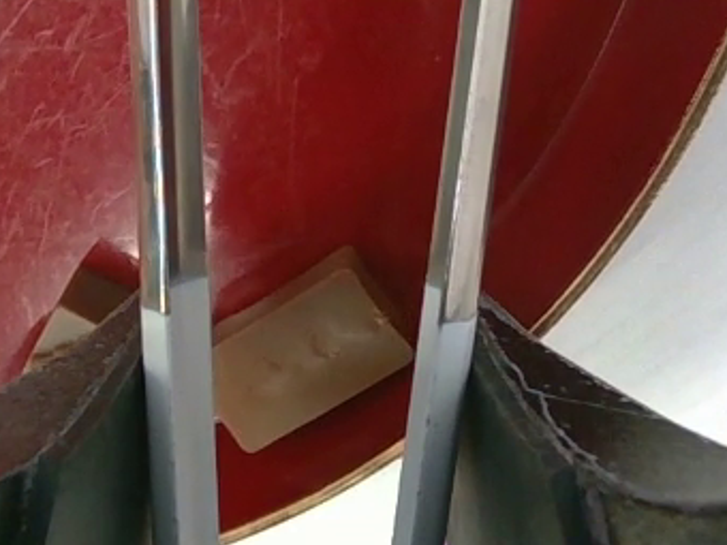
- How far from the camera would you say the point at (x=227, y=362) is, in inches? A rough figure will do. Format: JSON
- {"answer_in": 6}
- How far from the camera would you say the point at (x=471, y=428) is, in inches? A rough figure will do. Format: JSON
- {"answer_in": 4}
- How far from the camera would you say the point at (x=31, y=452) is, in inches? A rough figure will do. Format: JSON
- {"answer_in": 3}
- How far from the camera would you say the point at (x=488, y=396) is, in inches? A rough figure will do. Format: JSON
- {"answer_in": 4}
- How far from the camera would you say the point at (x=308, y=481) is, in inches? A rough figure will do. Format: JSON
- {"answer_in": 6}
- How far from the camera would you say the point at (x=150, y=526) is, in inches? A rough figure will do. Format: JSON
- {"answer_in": 4}
